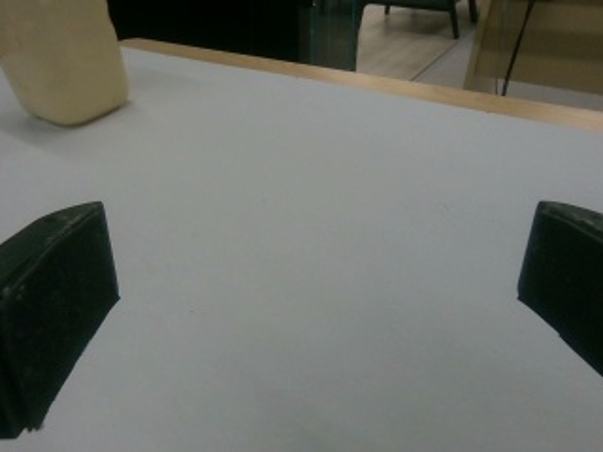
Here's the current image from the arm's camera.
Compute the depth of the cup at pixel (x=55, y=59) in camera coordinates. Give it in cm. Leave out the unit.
32.6

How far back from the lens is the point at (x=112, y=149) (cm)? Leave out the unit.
33.3

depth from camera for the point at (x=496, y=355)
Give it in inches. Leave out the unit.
6.9

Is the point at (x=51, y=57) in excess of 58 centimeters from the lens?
no

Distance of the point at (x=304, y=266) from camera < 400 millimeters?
yes

